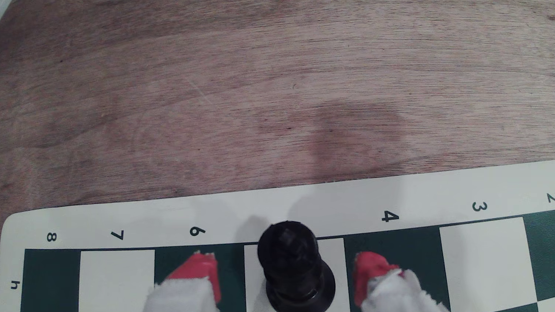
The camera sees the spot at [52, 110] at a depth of 220 mm.
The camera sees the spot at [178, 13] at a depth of 242 mm.
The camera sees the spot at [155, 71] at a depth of 221 mm.
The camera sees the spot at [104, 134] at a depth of 206 mm.
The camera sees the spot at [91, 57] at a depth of 236 mm.
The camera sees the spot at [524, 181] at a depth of 168 mm.
